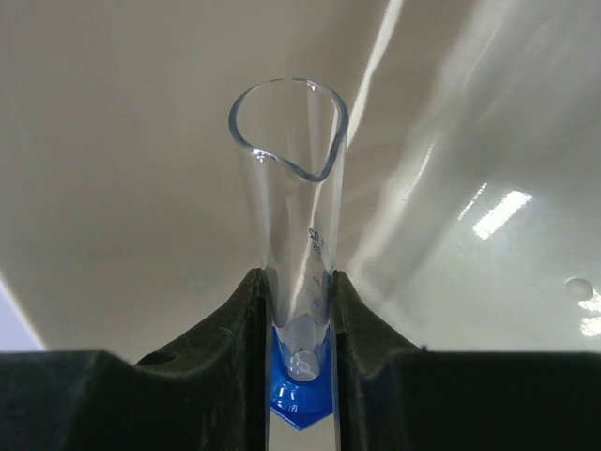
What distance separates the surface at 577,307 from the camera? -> 14.4 cm
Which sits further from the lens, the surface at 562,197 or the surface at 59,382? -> the surface at 562,197
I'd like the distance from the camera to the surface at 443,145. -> 15.3 cm
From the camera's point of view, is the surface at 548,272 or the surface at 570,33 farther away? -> the surface at 548,272
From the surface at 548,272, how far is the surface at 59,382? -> 15.9 cm
